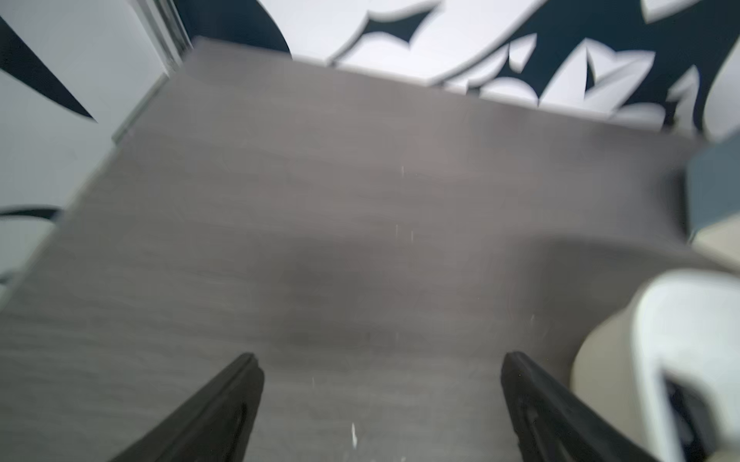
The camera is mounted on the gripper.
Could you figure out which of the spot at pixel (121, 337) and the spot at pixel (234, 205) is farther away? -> the spot at pixel (234, 205)
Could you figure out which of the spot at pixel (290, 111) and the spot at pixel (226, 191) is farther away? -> the spot at pixel (290, 111)
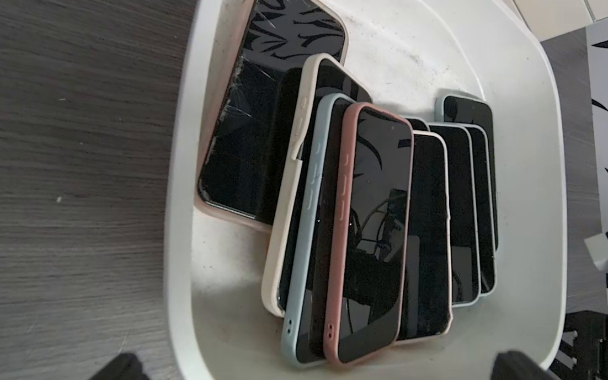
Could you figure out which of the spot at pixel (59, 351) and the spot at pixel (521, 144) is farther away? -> the spot at pixel (521, 144)
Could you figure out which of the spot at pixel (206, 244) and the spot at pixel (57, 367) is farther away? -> the spot at pixel (206, 244)
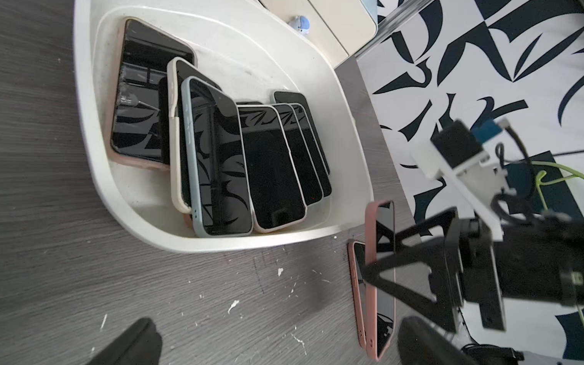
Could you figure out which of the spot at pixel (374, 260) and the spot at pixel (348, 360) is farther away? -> the spot at pixel (348, 360)
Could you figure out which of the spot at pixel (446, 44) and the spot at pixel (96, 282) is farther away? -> the spot at pixel (446, 44)
